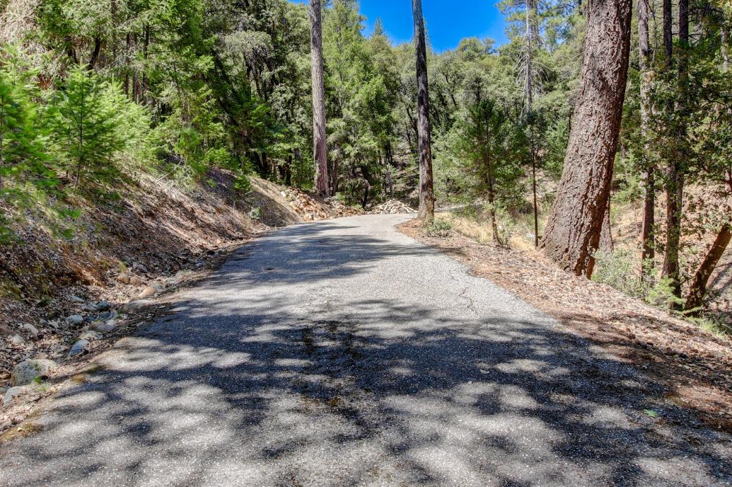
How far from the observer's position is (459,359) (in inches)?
121

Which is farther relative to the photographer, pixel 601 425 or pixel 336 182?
pixel 336 182

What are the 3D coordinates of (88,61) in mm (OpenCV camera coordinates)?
(-7756, -5073, 11150)

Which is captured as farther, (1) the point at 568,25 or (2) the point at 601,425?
(1) the point at 568,25

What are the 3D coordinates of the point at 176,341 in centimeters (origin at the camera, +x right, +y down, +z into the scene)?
(-155, 78, 343)

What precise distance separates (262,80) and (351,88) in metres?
5.87

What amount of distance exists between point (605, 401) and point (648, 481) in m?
0.65

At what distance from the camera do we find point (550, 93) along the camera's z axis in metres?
28.5

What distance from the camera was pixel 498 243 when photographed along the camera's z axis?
38.8 ft

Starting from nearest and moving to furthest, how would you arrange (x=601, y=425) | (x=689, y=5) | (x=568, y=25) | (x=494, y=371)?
(x=601, y=425) < (x=494, y=371) < (x=689, y=5) < (x=568, y=25)

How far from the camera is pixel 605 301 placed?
468 cm

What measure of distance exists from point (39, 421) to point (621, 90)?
693 cm

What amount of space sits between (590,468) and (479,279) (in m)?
3.39

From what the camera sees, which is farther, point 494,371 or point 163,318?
point 163,318

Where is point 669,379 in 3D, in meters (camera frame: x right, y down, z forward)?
(1.81, 0.80, 2.82)

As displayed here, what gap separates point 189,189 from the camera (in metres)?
10.2

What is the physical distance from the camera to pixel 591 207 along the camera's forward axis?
6.00 m

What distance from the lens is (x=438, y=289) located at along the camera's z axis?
486cm

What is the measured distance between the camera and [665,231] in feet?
31.1

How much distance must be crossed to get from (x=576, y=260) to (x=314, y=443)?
198 inches

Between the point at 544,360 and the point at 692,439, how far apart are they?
0.94 meters

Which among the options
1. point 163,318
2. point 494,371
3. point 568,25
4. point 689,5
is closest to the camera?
point 494,371

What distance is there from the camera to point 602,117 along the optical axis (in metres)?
5.82
